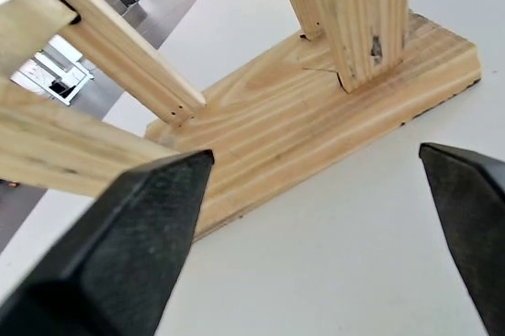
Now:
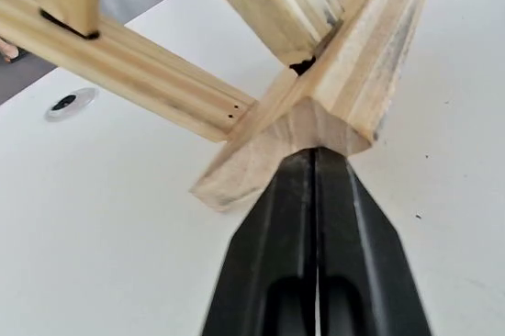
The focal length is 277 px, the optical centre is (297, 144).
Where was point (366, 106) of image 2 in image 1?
moved
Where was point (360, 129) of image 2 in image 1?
moved
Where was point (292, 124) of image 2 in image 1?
moved
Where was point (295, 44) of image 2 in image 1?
moved
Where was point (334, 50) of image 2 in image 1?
moved
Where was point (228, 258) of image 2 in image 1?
on the gripper
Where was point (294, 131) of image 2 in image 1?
moved
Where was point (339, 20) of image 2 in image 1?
moved
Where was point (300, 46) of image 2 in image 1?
moved
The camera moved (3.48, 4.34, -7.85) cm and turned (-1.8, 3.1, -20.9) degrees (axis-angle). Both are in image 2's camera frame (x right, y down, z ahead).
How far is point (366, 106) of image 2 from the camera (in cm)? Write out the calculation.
In image 1: it moved, so can't triangulate
Depth ≈ 8.9 cm
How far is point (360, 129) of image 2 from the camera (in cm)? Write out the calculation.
In image 1: it moved, so can't triangulate
Depth ≈ 8.4 cm
